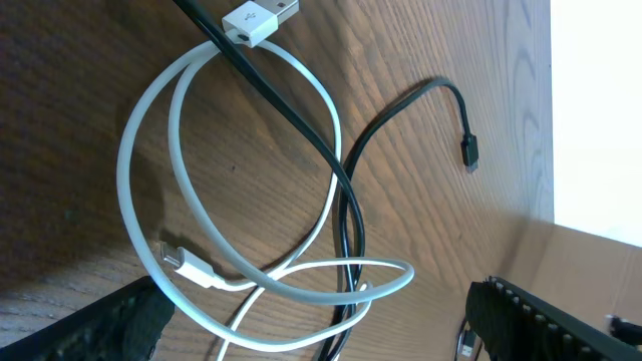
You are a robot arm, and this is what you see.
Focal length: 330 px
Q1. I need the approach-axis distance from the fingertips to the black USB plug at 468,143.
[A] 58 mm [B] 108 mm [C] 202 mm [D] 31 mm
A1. C

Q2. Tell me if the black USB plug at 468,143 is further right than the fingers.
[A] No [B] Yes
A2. B

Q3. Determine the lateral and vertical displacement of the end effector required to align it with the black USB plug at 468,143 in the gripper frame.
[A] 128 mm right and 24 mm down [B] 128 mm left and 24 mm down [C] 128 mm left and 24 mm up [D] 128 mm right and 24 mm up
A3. A

